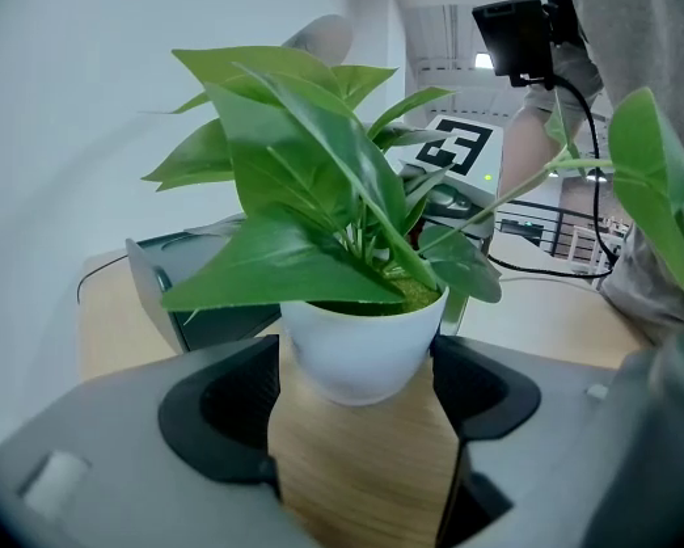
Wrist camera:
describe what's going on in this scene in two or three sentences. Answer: a leafy green plant in a white pot sits on a wooden table, right between the dark pads of a grey gripper. behind it there's a dark grey bin-like object on the left and another device with a black and white square marker on it. a person in grey clothing is partly visible on the right.
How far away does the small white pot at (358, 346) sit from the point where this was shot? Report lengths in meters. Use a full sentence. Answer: Along the camera's viewing axis, the small white pot at (358, 346) is 0.093m out.
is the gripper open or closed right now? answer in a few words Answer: open, around the pot
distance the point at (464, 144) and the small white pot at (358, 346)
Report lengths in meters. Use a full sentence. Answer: Going straight from the point at (464, 144) to the small white pot at (358, 346) covers 0.161m.
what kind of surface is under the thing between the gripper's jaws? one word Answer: wooden
